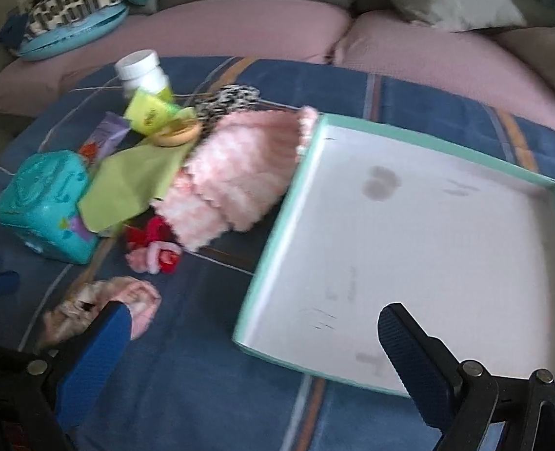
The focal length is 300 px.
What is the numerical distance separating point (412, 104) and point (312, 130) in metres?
0.182

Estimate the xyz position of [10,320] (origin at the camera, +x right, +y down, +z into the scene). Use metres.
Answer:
(-0.246, 0.093, 0.187)

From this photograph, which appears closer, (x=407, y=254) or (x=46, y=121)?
(x=407, y=254)

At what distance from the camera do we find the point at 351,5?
77.0 centimetres

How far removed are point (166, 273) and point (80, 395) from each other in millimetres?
163

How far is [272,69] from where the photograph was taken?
40.2 cm

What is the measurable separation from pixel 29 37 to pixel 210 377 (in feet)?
3.842

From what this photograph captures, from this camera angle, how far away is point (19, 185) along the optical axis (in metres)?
0.177

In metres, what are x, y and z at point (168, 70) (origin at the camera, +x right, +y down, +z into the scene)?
(-0.181, -0.265, 0.439)

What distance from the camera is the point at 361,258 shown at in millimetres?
221

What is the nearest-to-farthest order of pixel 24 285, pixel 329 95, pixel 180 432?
1. pixel 180 432
2. pixel 24 285
3. pixel 329 95

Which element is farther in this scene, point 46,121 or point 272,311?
point 46,121

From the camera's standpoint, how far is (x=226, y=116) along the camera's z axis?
283 mm

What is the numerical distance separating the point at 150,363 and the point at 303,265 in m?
0.131

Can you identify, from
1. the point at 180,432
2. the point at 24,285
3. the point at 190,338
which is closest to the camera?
the point at 180,432

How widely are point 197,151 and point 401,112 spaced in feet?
0.814

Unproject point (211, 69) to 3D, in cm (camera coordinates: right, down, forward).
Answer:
(-10.1, -24.8, 42.2)

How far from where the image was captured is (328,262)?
22.0 centimetres

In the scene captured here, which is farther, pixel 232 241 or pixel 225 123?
pixel 225 123

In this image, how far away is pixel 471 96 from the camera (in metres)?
0.387

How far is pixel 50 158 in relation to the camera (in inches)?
7.62

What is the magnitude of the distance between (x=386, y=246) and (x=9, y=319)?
347 mm

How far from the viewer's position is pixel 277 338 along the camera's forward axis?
0.190 m
